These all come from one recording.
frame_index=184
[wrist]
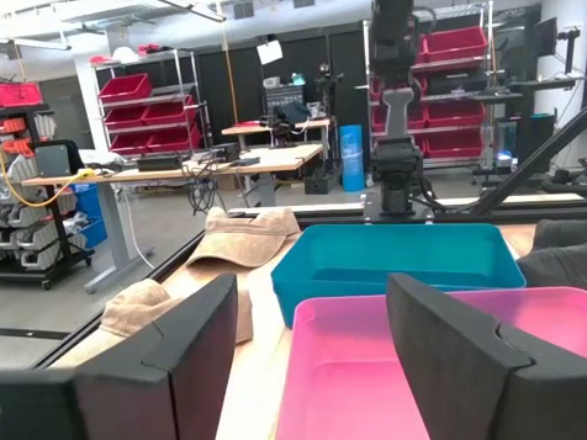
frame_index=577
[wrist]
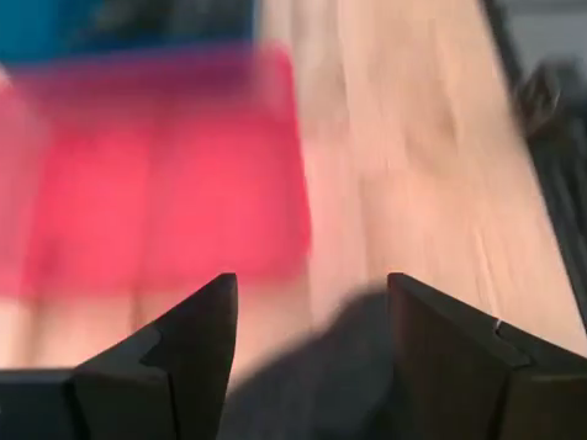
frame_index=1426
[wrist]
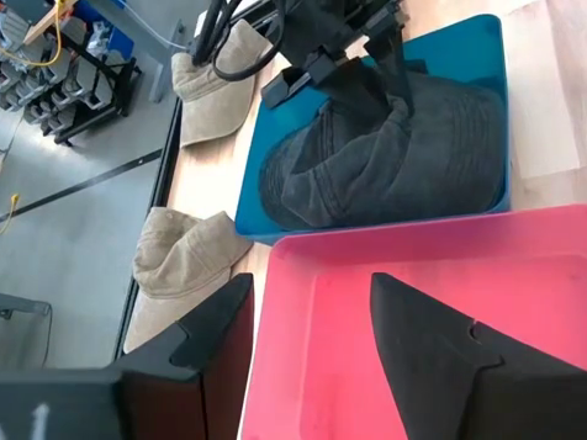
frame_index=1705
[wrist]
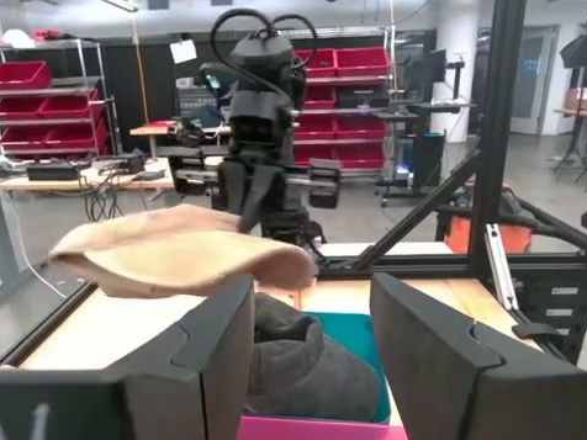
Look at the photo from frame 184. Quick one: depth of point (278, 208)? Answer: 82 cm
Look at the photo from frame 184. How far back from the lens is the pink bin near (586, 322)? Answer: 34 cm
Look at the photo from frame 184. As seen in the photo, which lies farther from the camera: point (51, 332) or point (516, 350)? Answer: Point (51, 332)
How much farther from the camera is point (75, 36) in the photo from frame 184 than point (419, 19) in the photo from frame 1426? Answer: 468 cm
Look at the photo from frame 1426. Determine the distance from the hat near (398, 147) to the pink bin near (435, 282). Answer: 12 cm
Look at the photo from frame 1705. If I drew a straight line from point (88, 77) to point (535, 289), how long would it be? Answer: 559 cm
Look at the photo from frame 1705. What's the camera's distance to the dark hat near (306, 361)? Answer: 39 cm
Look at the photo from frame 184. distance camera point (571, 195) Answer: 80 cm
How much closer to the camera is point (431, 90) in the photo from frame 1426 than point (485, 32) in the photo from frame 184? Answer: 419 cm
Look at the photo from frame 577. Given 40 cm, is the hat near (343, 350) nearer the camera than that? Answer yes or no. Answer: Yes
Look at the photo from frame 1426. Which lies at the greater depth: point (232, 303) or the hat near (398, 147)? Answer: The hat near (398, 147)
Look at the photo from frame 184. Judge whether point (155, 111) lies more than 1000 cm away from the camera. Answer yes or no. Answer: No
